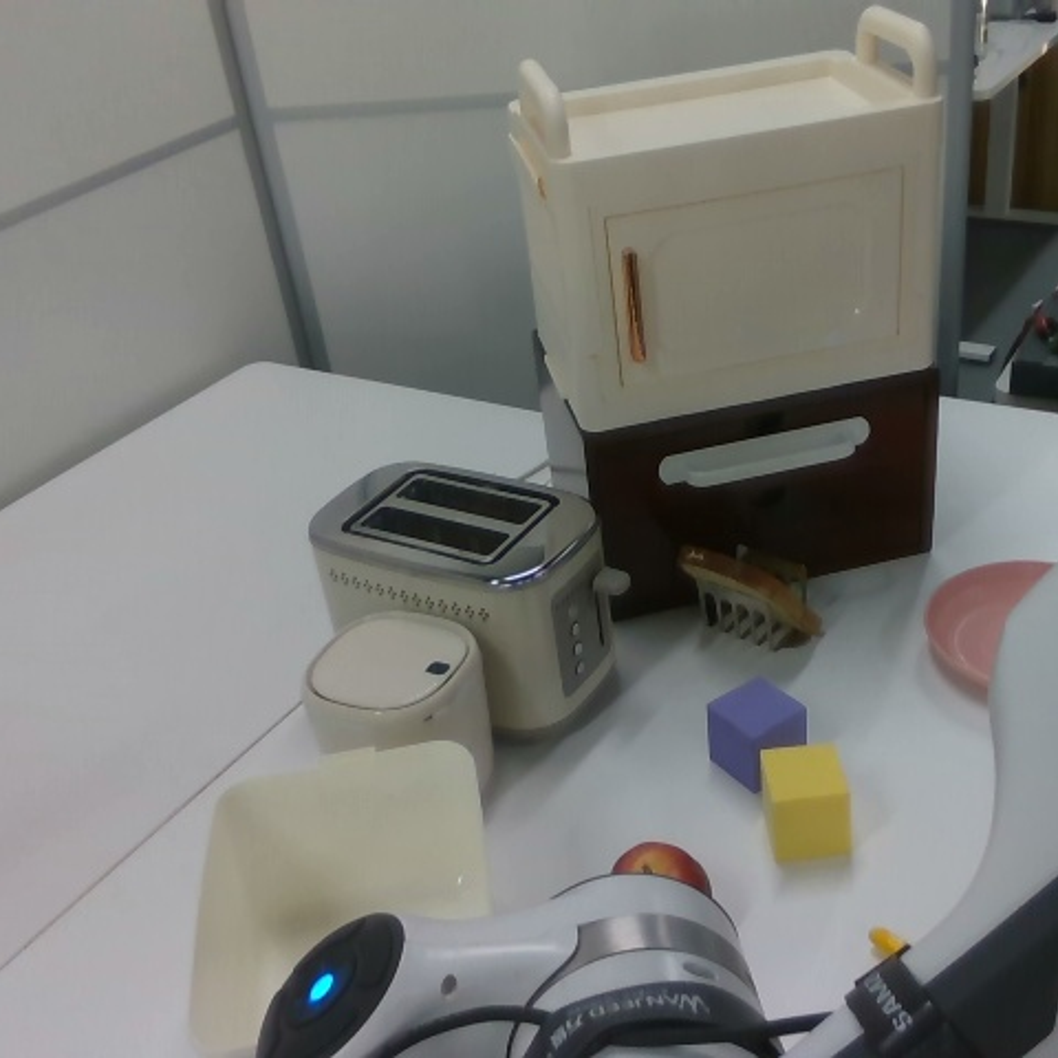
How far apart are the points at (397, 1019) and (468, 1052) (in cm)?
3.2
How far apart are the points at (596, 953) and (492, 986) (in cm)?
3.8
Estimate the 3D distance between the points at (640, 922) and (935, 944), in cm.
12.1
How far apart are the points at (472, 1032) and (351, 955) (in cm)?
5.1
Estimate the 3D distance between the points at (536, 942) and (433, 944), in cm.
3.7
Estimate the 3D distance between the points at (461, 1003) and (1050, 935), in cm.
20.1
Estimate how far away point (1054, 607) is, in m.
0.46
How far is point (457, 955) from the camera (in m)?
0.47
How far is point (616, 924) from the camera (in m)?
0.48
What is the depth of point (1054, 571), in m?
0.47
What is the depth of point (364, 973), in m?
0.46
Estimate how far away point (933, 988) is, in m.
0.39
